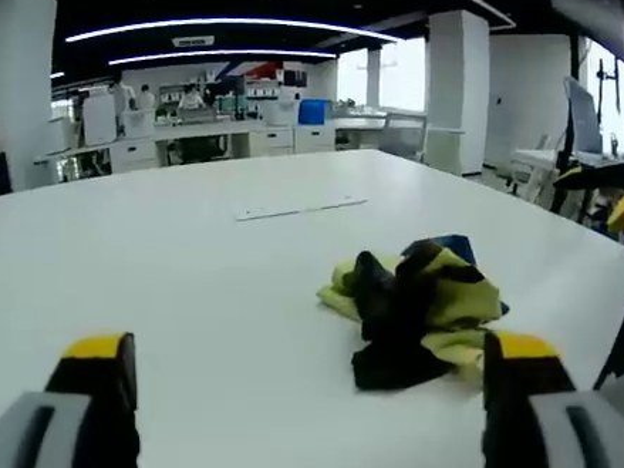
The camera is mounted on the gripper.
Which is closer to the camera if you compare the spot at (117, 241) and the spot at (552, 113)?
The spot at (117, 241) is nearer the lens.
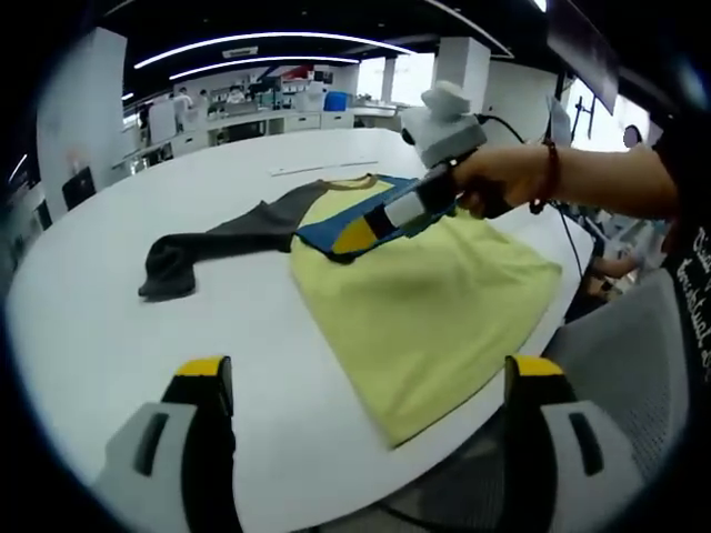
Which is closer to the camera if you compare the spot at (470, 150) and the spot at (384, 158)?
The spot at (470, 150) is nearer the lens.
